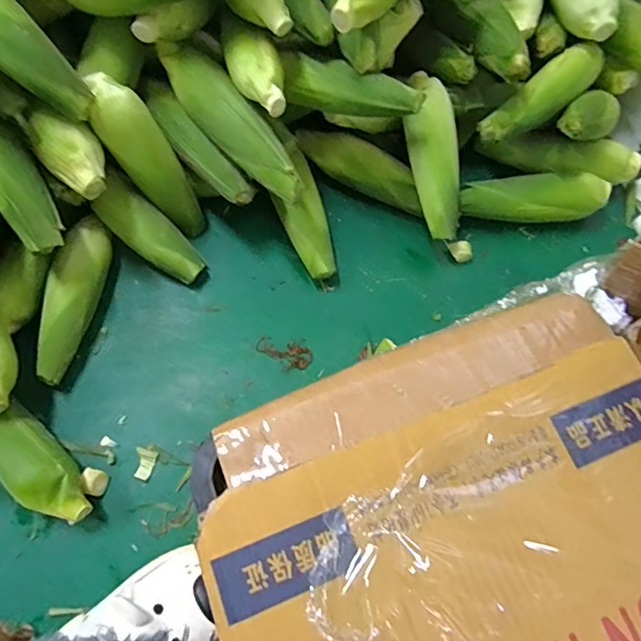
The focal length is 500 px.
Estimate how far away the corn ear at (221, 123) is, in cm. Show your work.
Endpoints: (171, 50), (295, 200)
Physical span ≈ 23.7 cm
Apparent span = sqrt((295 - 171)^2 + (200 - 50)^2) = 195 px
Depth = focal length * physical span / apparent span = 500 * 23.7 / 195 = 60.8 cm
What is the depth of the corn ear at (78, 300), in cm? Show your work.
Endpoints: (95, 216), (45, 383)
Physical span ≈ 21.7 cm
Apparent span = sqrt((95 - 45)^2 + (383 - 216)^2) = 174 px
Depth = focal length * physical span / apparent span = 500 * 21.7 / 174 = 62.4 cm
